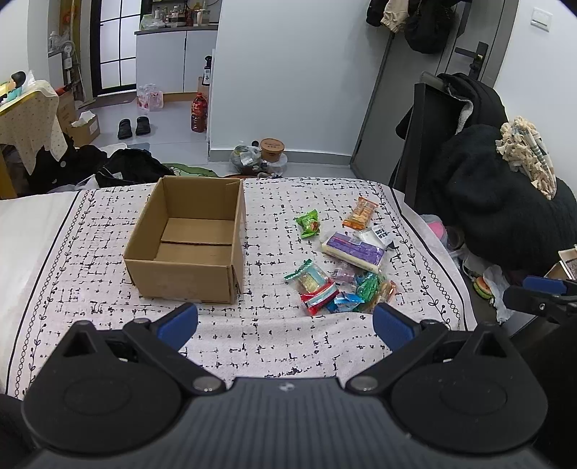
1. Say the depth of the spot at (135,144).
152.0 cm
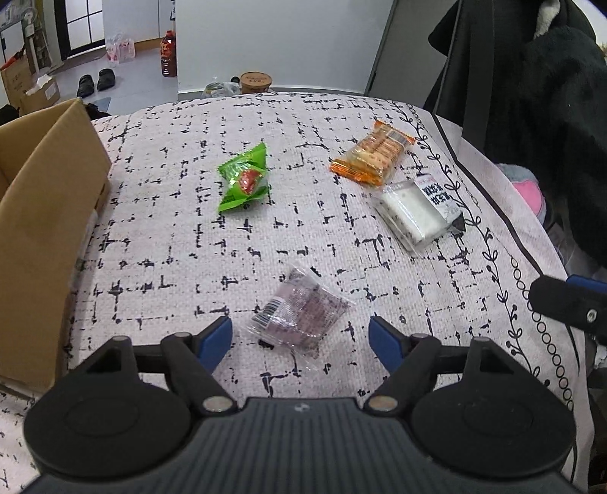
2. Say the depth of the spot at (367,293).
19.0 cm
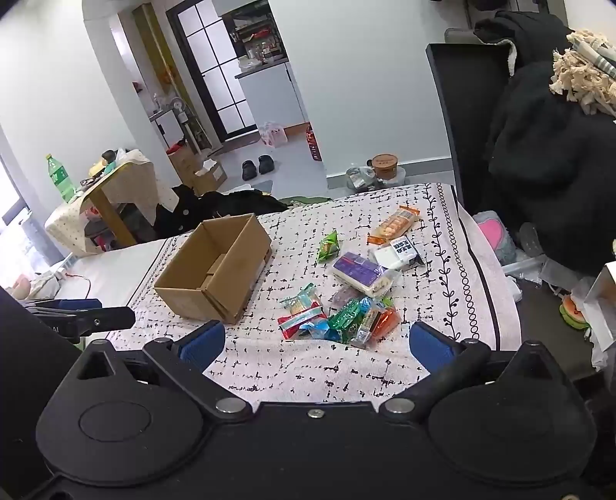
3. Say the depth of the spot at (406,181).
146.8 cm
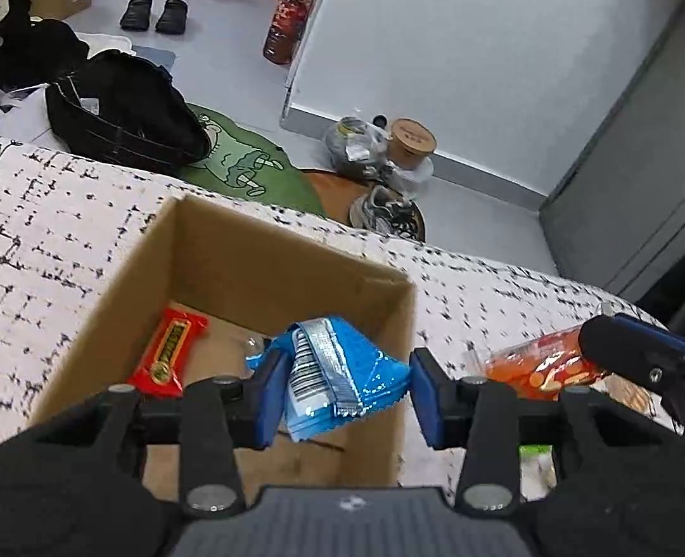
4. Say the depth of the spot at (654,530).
4.6 cm
